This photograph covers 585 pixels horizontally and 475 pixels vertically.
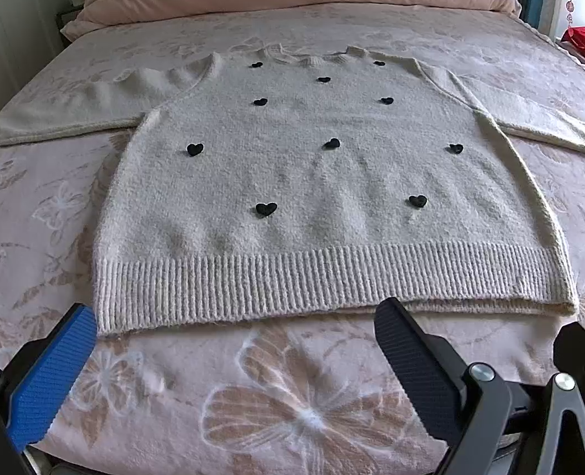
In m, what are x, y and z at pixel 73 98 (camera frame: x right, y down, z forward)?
(-0.428, -0.275, 0.531)

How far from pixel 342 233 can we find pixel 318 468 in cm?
21.0

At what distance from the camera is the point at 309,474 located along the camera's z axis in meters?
0.199

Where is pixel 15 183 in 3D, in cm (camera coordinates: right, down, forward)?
(-40.1, -7.2, 37.3)

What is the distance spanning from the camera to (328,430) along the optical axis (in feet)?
0.712

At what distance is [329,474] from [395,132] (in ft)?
1.378

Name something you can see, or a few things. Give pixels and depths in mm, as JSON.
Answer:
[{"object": "cream knit sweater", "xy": [323, 198], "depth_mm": 363}, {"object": "bed", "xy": [290, 409], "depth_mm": 226}]

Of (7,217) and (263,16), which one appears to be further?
(263,16)

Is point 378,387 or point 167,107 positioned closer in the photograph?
point 378,387

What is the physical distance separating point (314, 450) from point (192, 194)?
290 mm

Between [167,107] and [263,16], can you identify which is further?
[263,16]

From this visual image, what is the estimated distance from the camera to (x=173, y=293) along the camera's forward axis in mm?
274

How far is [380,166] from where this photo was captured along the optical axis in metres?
0.403

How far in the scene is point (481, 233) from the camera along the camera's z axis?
1.083ft

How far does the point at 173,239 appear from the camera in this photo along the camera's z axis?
320mm

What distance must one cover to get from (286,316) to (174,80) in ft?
1.667

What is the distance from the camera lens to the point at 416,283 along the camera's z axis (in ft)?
0.948

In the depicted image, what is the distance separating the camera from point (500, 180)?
37.9 centimetres
